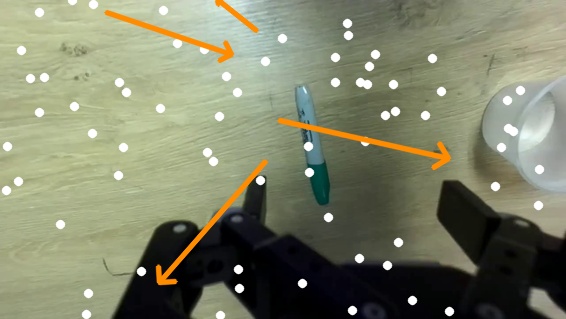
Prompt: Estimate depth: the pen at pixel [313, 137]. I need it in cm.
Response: It's 35.2 cm away.

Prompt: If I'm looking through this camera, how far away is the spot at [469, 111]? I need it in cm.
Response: 36.5 cm from the camera.

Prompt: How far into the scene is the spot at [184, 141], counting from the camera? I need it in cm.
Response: 36.2 cm, roughly.

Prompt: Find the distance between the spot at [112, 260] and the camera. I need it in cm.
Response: The depth is 40.5 cm.

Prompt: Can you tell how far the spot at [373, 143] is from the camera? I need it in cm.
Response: Depth: 37.2 cm.

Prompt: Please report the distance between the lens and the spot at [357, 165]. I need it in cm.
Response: The spot at [357, 165] sits about 37.9 cm away.

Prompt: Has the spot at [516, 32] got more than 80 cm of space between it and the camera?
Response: No

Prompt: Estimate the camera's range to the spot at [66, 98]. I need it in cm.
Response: Close to 34.3 cm.

